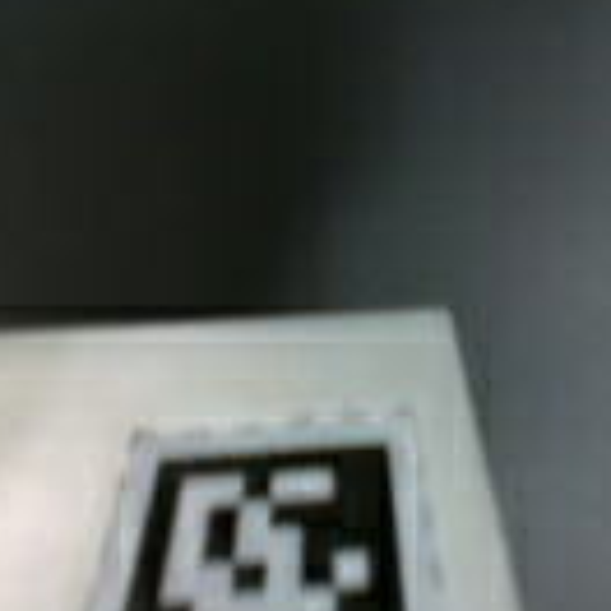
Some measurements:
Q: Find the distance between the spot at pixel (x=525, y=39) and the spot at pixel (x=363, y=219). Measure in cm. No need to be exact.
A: About 3cm.
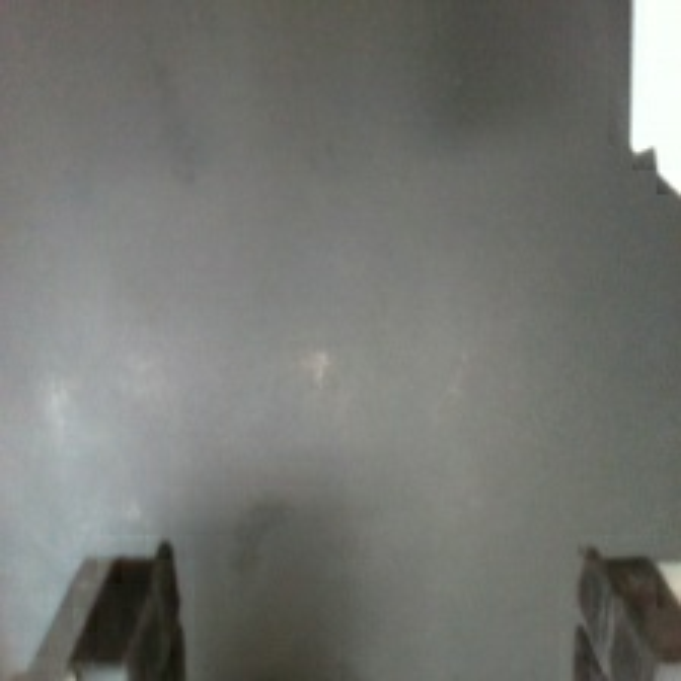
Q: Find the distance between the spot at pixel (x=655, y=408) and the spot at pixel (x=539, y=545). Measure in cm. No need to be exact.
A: About 4cm.
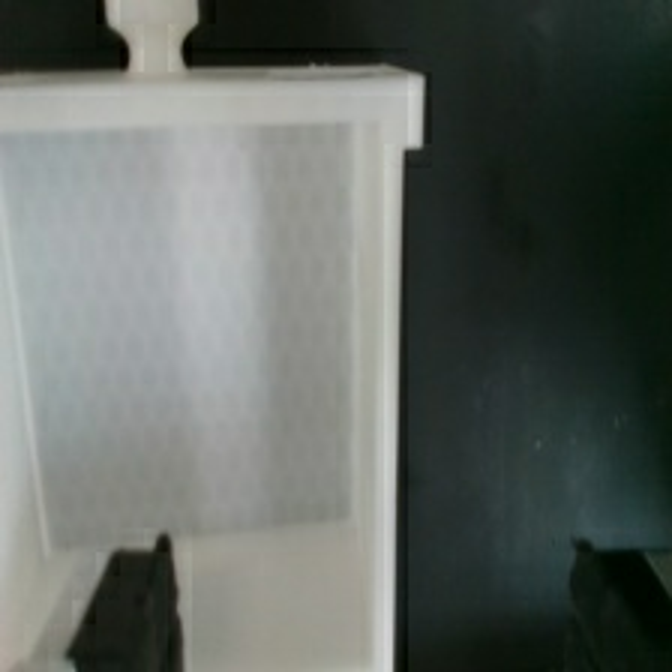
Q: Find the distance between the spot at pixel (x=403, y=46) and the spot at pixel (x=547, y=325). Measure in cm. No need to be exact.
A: About 7cm.
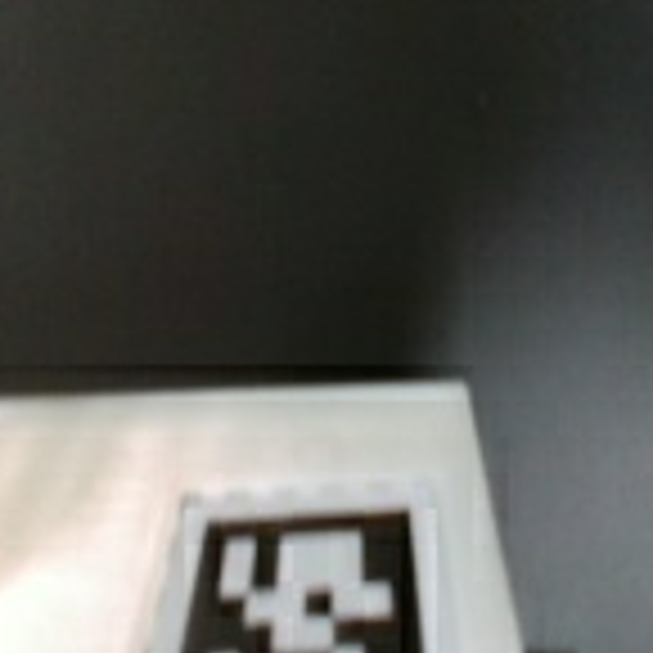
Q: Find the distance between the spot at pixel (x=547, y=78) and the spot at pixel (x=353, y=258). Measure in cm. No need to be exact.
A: About 3cm.
